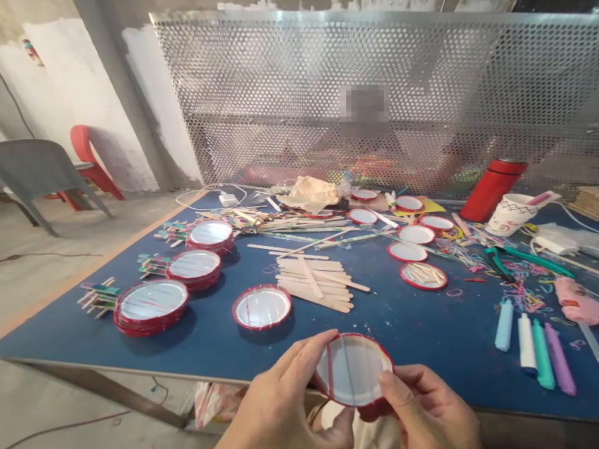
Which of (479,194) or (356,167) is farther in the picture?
(356,167)

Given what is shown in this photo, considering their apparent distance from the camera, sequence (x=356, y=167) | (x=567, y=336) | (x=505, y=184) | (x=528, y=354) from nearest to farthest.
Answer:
(x=528, y=354), (x=567, y=336), (x=505, y=184), (x=356, y=167)

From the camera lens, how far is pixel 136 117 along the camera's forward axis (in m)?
2.041

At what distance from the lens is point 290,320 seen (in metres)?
0.318

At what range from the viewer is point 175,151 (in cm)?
249.3

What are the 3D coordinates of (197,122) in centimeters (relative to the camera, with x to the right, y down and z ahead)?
(-26.2, -34.8, 62.0)

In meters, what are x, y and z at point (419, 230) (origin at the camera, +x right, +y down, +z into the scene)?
(0.255, 0.017, 0.493)

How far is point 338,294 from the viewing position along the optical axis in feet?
1.156

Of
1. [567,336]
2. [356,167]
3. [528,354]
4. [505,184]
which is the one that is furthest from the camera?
[356,167]

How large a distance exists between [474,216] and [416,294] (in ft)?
1.173

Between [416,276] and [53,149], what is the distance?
2215 mm

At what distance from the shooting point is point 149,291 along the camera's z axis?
0.311 m

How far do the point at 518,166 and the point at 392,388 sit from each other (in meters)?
0.567

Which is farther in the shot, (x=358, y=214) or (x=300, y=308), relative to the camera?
(x=358, y=214)

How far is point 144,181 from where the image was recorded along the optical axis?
2.546 meters

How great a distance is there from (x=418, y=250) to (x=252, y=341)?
34.6 cm

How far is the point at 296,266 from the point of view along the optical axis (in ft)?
1.341

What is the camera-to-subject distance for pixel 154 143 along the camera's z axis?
2.353 metres

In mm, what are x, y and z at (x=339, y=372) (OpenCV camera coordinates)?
(38, 184, 225)

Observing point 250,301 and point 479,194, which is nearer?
point 250,301

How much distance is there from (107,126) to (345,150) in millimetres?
2076

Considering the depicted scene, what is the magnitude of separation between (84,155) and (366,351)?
293.4cm

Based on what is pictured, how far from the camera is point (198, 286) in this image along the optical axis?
0.360 metres
